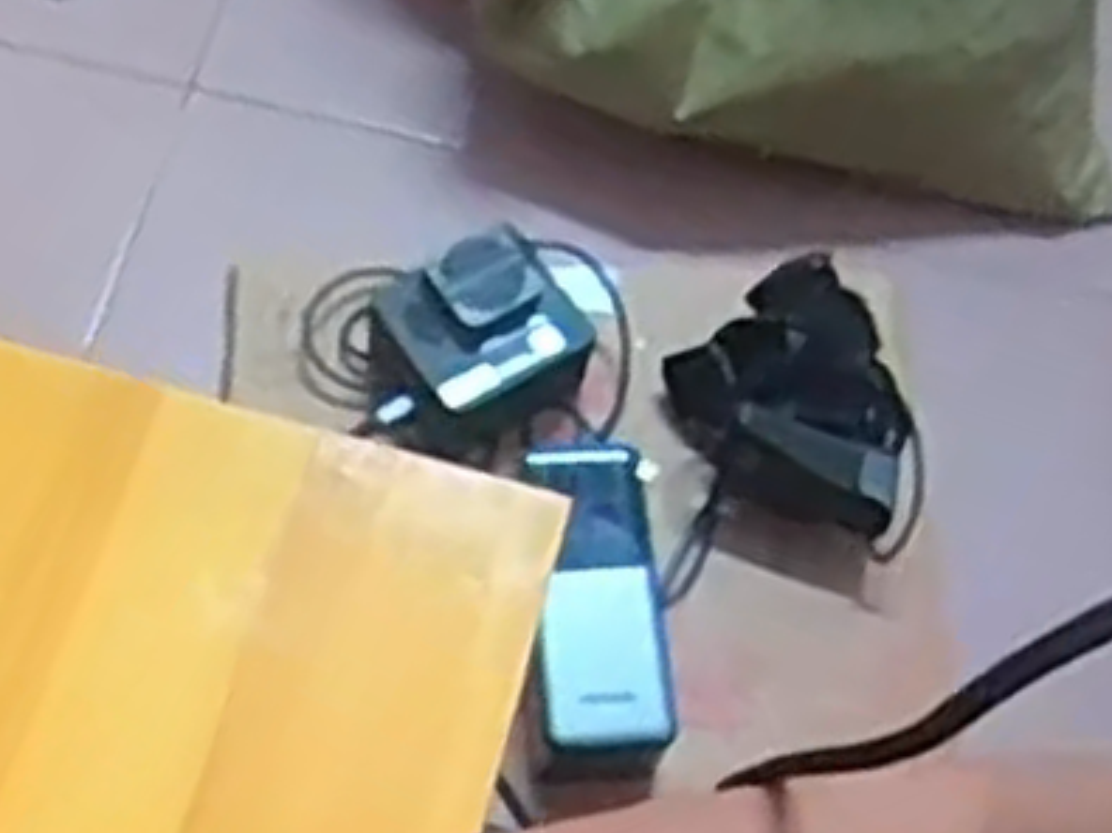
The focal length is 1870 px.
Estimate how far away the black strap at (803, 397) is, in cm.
81.5
